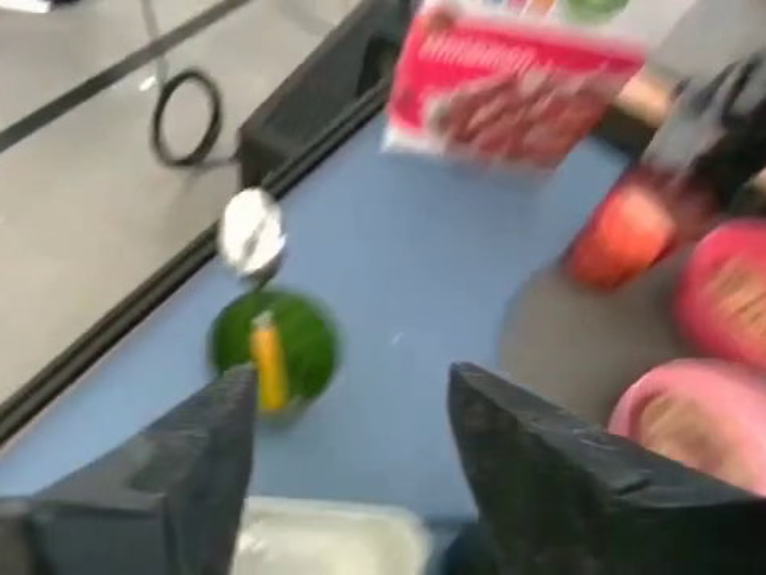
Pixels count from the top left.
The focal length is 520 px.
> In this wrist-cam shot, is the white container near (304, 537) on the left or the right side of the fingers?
Left.
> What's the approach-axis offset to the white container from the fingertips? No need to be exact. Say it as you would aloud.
Eight inches.
